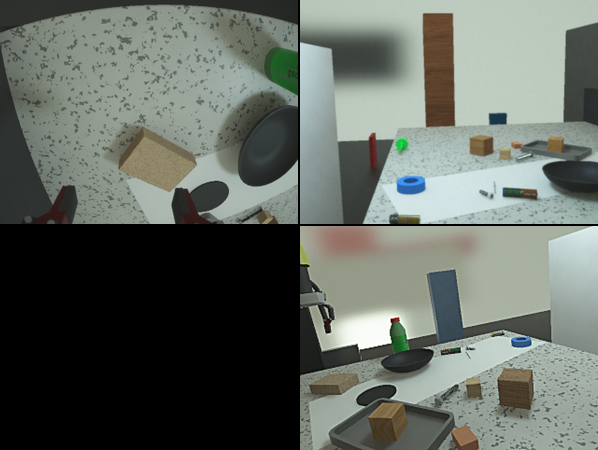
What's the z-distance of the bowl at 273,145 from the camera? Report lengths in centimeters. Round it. 29 cm.
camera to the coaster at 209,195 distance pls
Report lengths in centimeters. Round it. 32 cm.
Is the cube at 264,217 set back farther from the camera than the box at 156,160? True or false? True.
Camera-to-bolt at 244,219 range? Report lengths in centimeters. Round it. 37 cm.
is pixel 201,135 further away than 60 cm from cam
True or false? False.
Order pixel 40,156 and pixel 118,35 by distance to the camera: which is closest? Pixel 118,35.
